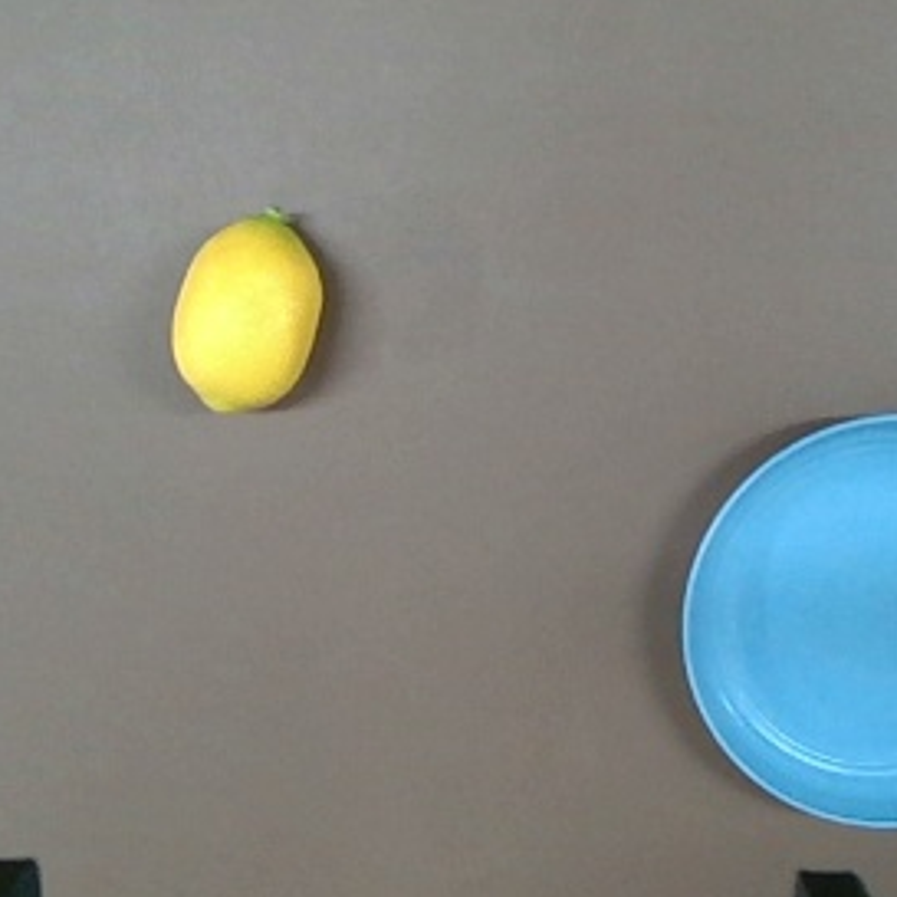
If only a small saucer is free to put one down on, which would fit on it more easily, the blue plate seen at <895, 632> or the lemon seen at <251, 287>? The lemon
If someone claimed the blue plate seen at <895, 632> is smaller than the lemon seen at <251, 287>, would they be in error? Yes
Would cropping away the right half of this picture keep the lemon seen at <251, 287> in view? Yes
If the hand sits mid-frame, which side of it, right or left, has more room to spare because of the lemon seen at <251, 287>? Right
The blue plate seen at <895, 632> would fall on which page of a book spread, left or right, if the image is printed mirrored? Left
